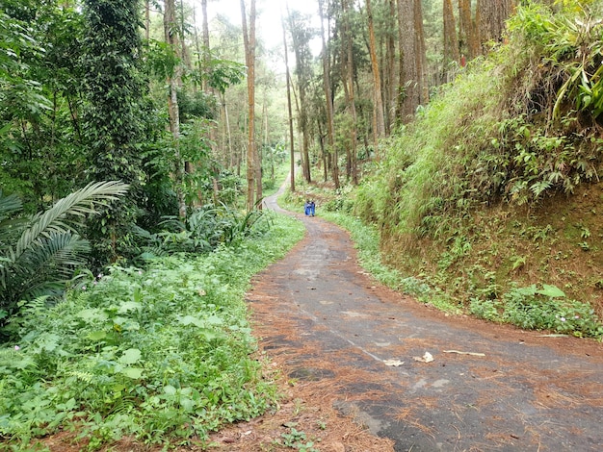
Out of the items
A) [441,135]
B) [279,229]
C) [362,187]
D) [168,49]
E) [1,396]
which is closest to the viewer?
[1,396]

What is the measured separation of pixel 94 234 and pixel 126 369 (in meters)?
5.73

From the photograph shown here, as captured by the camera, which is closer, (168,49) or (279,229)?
(168,49)

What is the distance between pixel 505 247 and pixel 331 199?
20662mm

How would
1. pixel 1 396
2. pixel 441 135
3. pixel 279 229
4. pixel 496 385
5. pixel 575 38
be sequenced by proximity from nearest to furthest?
pixel 1 396
pixel 496 385
pixel 575 38
pixel 441 135
pixel 279 229

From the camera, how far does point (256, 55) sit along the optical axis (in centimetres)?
3017

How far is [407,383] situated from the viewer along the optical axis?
3.09m

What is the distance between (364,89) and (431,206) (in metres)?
24.4

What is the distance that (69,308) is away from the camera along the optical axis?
422 cm

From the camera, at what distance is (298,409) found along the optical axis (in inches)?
109

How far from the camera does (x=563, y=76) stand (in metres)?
5.51

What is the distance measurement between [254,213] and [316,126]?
2402cm

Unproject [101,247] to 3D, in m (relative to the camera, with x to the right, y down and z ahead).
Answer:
(-4.04, 0.44, 7.30)

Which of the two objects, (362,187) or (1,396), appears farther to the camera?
(362,187)

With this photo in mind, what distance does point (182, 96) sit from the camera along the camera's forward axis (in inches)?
530

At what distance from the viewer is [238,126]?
133ft

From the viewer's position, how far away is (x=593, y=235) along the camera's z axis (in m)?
4.83

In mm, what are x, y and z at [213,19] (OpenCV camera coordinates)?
(-7160, -16786, 29328)

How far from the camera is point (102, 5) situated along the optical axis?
23.4ft

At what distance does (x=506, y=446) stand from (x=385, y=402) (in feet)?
2.73

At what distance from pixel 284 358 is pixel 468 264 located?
3.81 m

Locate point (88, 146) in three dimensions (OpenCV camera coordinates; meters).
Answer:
(-4.76, -1.77, 8.05)

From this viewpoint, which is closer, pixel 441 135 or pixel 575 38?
pixel 575 38
